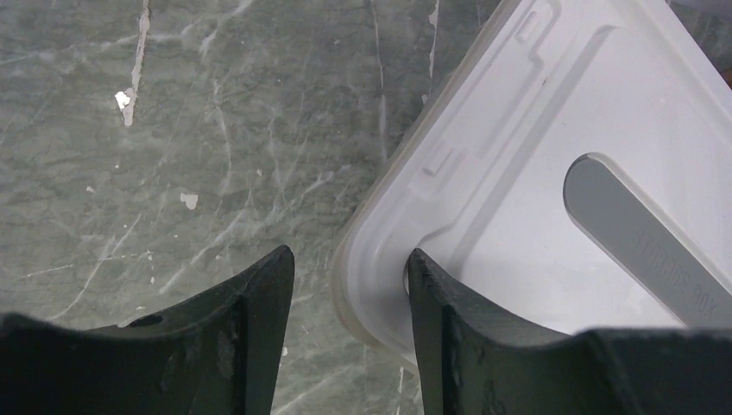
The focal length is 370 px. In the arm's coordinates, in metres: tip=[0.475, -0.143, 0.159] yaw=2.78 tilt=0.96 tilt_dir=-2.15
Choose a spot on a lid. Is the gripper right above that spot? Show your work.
Lid: at (585, 98)
Going straight down, the gripper lands at: (349, 253)
Gap right in the picture ≈ 0.108 m
Gap up in the picture ≈ 0.070 m
Picture right, in the arm's axes = (cos(yaw), sin(yaw)) = (cos(2.78), sin(2.78)) = (-0.935, 0.354)
Picture up, in the arm's axes = (-sin(yaw), cos(yaw)) = (-0.354, -0.935)
Move = gap right * picture right + gap up * picture up = 0.108 * (-0.935, 0.354) + 0.070 * (-0.354, -0.935) = (-0.126, -0.027) m
Goal = tip + move = (0.475, -0.143) + (-0.126, -0.027) = (0.349, -0.170) m
Distance to move = sqrt((-0.126)^2 + (-0.027)^2) = 0.129 m
Lined up (within 0.02 m)? 0.129 >= 0.02, so no
